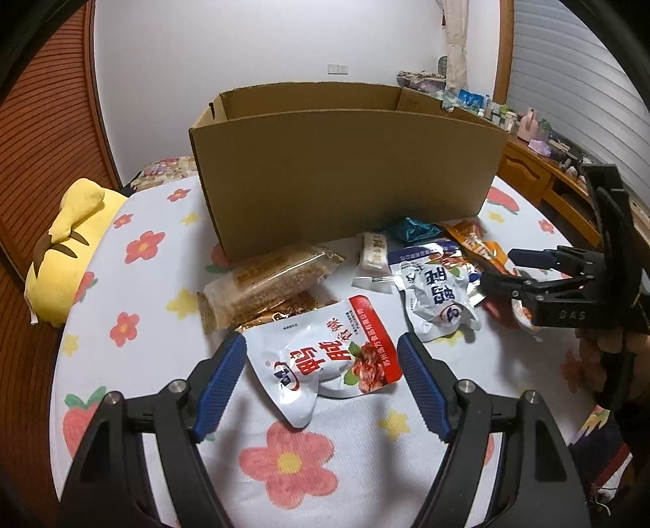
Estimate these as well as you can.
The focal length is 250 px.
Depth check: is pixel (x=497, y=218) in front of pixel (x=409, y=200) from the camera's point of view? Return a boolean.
false
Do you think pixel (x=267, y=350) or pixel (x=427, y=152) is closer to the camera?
pixel (x=267, y=350)
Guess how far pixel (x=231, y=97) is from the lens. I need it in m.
0.280 metres
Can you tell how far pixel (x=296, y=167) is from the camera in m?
0.165 metres
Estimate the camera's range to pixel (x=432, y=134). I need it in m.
0.170 metres
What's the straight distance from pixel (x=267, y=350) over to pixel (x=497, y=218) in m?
0.330 metres
